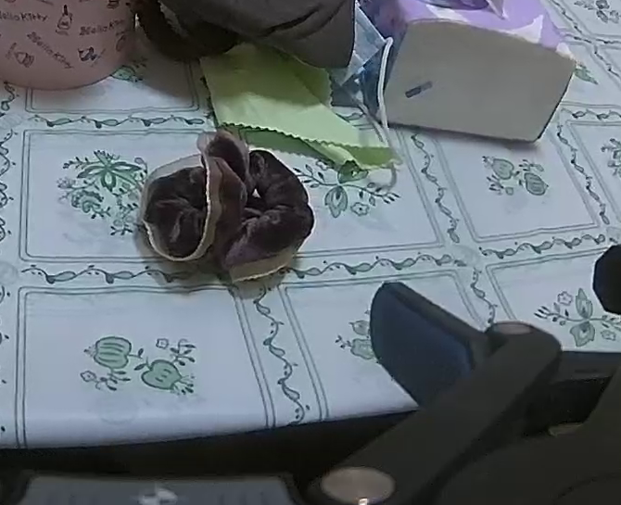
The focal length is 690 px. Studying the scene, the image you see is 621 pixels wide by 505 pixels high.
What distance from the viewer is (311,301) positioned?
0.271 m

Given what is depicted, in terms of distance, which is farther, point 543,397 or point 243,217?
point 243,217

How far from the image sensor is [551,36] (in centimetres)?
31.9

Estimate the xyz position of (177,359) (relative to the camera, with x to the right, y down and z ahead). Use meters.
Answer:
(-0.045, 0.038, 0.238)

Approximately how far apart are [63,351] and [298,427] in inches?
3.34

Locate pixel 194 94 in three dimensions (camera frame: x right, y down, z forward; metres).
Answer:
(-0.056, -0.076, 0.327)

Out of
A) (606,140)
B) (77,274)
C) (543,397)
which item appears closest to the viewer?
(543,397)

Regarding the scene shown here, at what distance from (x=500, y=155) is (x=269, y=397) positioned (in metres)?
0.189

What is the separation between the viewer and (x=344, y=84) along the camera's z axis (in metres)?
0.338

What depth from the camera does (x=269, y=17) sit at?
287 millimetres

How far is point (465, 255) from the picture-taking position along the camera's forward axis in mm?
310

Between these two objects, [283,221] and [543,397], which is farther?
[283,221]

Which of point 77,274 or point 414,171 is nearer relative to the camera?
point 77,274

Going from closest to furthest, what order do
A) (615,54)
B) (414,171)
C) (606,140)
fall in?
1. (414,171)
2. (606,140)
3. (615,54)

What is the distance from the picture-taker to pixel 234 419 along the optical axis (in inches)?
9.00

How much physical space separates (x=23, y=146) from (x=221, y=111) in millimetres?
92

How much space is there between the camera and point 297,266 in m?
0.283

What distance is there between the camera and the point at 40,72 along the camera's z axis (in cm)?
29.8

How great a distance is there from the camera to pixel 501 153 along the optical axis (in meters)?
0.355

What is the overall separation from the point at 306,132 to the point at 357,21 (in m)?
0.066

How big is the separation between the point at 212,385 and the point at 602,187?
247mm

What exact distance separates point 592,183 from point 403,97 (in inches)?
4.87

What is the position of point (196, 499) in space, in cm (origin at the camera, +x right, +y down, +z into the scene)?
(-1.0, 2.4, 6.4)
